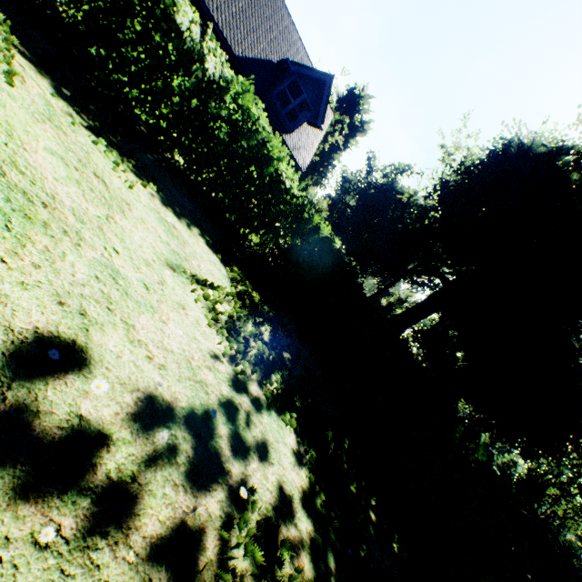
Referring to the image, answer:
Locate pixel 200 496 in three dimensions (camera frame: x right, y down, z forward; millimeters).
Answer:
(-635, 1438, 2041)

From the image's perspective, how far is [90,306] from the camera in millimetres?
2203

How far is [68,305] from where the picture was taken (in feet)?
6.74

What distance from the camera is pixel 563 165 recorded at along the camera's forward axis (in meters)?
25.9

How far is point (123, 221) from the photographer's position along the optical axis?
3348 mm

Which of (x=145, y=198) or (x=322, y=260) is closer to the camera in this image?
(x=145, y=198)

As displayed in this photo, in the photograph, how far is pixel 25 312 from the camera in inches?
69.9

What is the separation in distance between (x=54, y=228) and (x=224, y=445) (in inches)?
90.2

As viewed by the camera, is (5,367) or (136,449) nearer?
(5,367)

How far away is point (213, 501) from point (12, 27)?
6113mm

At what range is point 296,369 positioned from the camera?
5820 mm

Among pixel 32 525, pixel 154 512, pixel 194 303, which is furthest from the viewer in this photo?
pixel 194 303

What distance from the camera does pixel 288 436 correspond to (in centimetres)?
377

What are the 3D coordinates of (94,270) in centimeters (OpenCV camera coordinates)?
(-166, -17, 245)

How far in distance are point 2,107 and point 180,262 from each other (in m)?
2.19

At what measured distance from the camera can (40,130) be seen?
9.80 ft

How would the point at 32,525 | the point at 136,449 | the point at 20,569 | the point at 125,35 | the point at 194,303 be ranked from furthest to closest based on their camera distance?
the point at 125,35
the point at 194,303
the point at 136,449
the point at 32,525
the point at 20,569

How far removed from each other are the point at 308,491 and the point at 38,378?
300 cm

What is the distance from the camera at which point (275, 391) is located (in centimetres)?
423

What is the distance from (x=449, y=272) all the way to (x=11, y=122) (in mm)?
44031

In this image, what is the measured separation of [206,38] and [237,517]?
7166 mm

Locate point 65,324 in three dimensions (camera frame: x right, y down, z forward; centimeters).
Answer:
(-151, 22, 195)

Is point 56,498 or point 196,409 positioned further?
point 196,409
